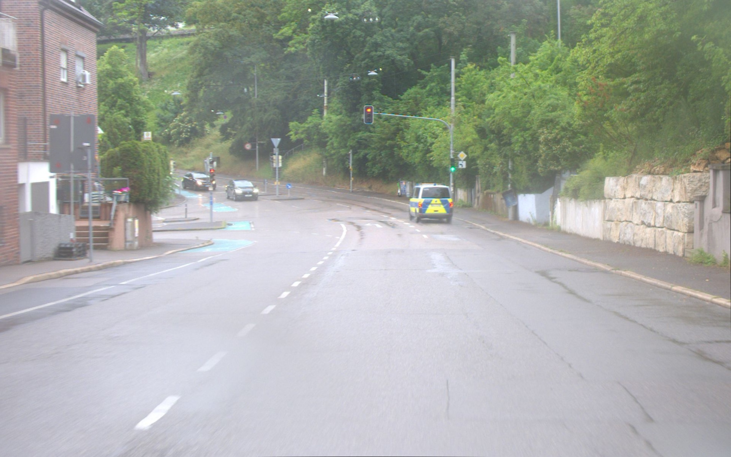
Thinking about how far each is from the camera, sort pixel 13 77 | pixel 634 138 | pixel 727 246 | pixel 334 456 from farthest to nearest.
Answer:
pixel 634 138
pixel 13 77
pixel 727 246
pixel 334 456

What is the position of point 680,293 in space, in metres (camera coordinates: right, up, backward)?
(5.34, -1.15, -21.96)

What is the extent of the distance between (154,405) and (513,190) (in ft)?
204

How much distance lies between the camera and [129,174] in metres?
48.4

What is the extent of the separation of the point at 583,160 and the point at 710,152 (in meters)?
23.9

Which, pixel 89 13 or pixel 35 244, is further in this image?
pixel 89 13

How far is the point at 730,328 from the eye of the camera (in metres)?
16.0

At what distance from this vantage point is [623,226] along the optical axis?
40.5 meters

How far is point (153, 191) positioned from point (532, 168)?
75.0 feet

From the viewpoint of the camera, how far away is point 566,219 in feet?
180

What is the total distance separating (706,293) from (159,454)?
47.1 feet

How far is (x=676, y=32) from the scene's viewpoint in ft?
119

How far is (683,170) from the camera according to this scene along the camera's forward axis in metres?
35.0

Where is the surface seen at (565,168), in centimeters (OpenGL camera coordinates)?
(884, 239, -5688)

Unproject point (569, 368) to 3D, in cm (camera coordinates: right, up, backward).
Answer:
(190, -132, -1201)

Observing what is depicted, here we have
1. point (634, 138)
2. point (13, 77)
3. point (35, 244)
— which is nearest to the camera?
point (13, 77)

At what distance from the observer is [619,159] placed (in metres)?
48.0

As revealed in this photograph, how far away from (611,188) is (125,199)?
17.4 m

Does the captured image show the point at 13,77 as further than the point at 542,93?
No

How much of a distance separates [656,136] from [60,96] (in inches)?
778

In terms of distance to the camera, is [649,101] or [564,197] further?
[564,197]

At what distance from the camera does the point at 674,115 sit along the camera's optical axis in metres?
40.4

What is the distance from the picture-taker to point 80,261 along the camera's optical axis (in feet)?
106
